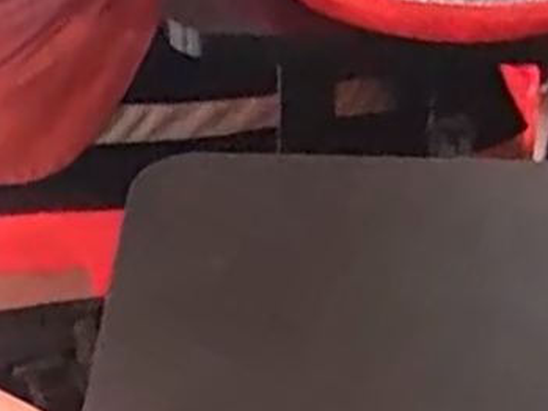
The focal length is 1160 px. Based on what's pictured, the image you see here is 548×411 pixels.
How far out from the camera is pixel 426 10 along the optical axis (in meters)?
0.588

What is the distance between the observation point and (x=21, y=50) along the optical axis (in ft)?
2.779

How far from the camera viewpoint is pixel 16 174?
890 mm

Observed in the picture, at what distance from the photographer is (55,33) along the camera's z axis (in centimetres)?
84.1

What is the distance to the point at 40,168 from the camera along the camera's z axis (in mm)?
892

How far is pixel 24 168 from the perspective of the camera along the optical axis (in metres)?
0.888

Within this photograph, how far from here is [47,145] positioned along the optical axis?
882 mm
